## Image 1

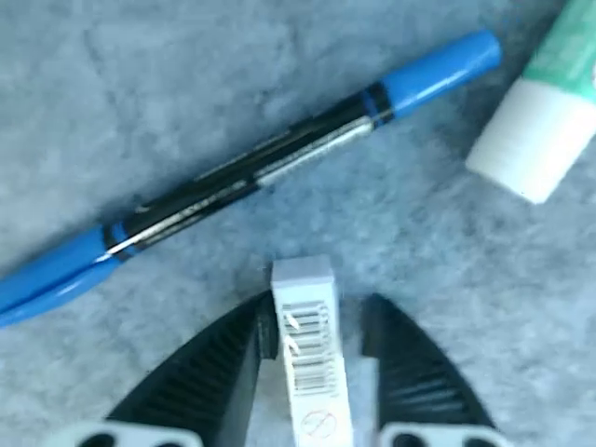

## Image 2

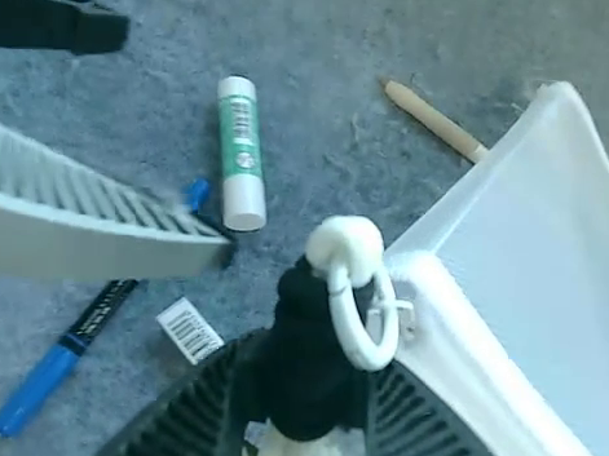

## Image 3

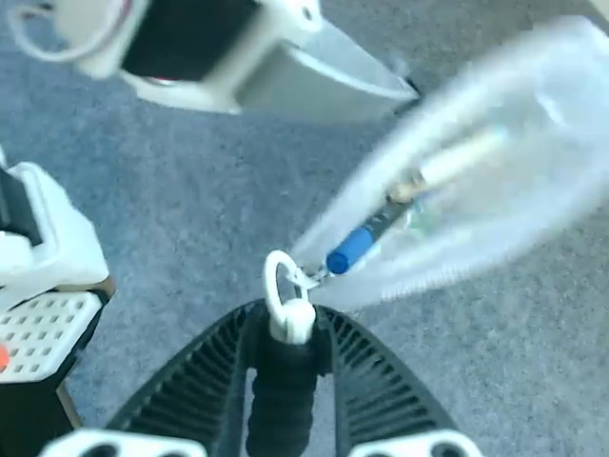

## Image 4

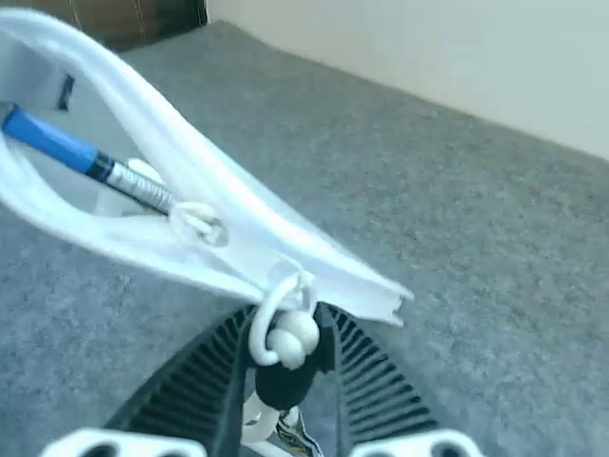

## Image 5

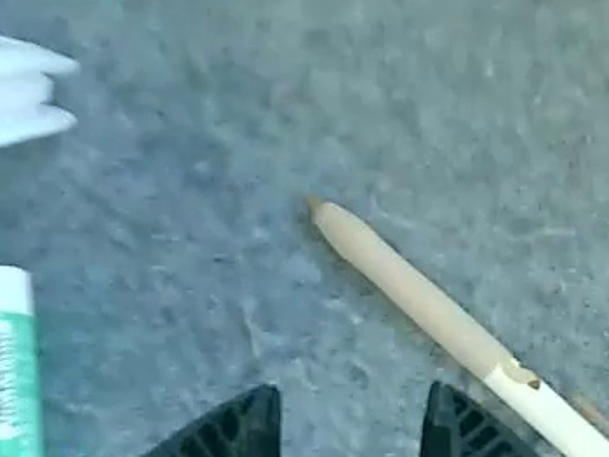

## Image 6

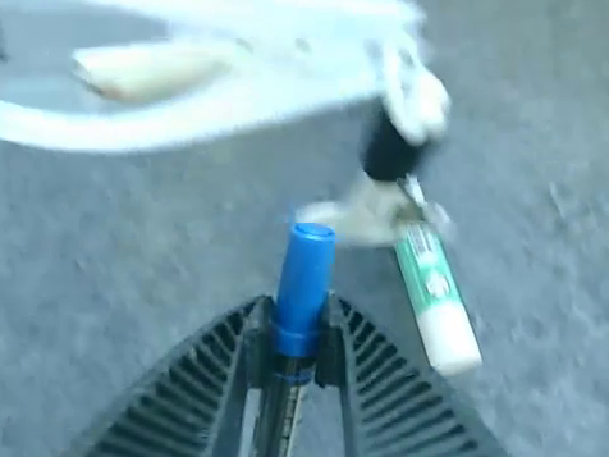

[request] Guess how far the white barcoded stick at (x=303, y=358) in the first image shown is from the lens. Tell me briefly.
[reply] Depth: 11 centimetres.
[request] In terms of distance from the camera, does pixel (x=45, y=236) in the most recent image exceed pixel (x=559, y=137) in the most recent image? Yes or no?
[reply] Yes.
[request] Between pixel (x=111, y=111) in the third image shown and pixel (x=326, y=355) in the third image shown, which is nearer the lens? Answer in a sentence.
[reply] Pixel (x=326, y=355) in the third image shown is nearer.
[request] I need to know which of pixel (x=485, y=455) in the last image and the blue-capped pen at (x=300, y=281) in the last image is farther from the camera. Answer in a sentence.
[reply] The blue-capped pen at (x=300, y=281) in the last image, it's more distant.
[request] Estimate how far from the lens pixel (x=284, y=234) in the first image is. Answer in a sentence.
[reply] I'd say 11 centimetres.
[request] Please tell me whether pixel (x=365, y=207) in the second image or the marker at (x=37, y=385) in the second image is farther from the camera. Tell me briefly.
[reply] Farther: pixel (x=365, y=207) in the second image
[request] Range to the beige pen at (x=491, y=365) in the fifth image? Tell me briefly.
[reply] 20 centimetres.
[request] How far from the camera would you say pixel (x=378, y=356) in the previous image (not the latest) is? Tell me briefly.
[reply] Around 21 centimetres.
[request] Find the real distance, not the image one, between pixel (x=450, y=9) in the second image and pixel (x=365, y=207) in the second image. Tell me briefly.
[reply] 16 centimetres
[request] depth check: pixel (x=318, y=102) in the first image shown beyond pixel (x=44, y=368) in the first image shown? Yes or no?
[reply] No.
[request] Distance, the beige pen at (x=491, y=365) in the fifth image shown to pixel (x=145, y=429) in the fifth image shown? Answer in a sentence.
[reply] I get 9 centimetres.
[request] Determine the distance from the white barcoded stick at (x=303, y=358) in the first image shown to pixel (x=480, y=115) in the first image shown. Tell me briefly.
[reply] Somewhere around 8 centimetres.
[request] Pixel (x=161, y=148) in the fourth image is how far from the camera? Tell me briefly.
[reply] Close to 12 centimetres.
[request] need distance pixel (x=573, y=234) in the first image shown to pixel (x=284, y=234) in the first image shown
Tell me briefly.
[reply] 8 centimetres or so.
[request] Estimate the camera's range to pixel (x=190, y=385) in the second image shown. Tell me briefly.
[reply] Close to 11 centimetres.
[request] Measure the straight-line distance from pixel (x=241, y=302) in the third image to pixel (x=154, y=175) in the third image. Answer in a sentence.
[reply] The distance is about 11 centimetres.
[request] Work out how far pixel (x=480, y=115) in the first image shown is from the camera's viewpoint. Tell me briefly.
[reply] Maybe 10 centimetres.
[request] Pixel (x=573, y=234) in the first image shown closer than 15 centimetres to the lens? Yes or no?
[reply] Yes.
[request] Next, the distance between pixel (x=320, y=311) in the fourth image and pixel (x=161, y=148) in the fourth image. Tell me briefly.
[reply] Approximately 6 centimetres.
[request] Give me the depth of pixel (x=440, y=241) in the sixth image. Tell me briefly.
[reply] 25 centimetres from the camera.
